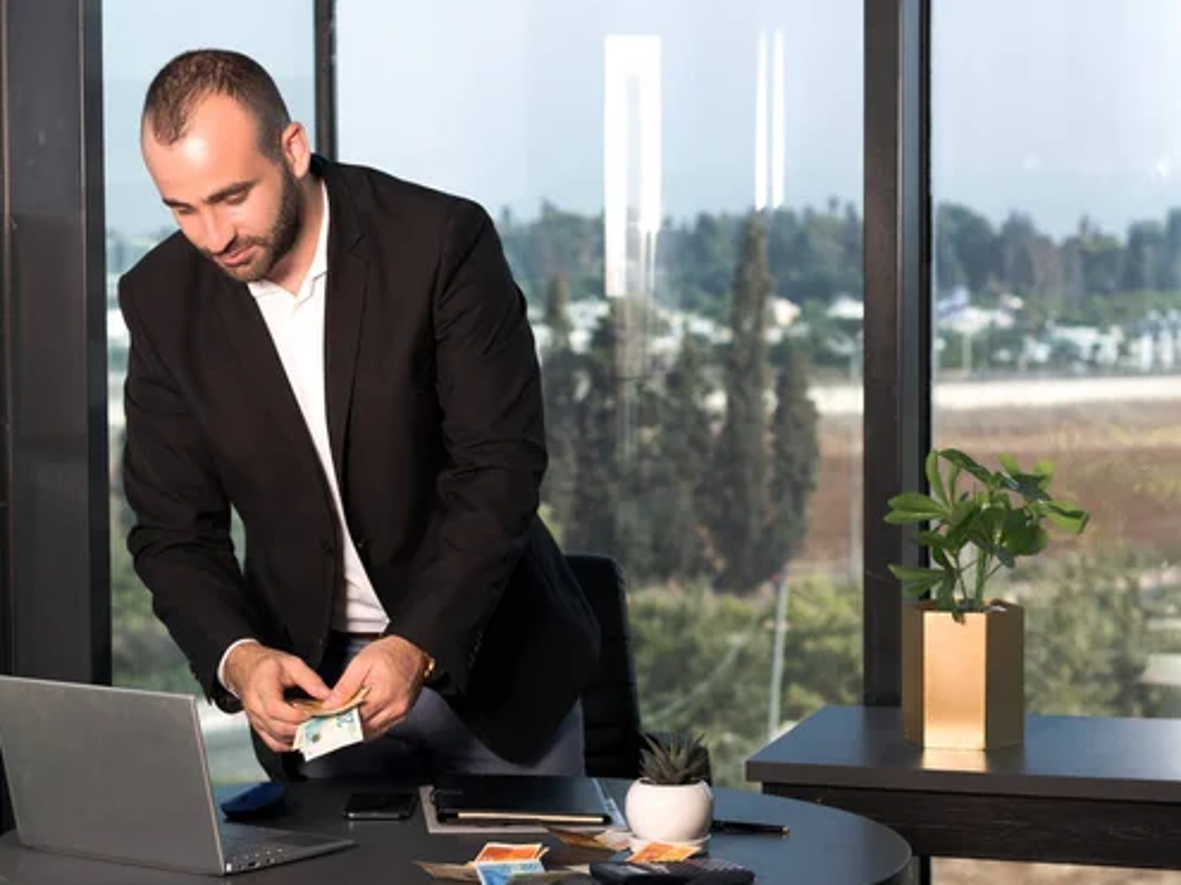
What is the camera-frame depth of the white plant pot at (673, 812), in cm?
252.5
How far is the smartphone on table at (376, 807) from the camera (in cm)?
272.5
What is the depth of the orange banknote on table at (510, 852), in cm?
245.1
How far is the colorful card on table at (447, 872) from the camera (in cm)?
238.9
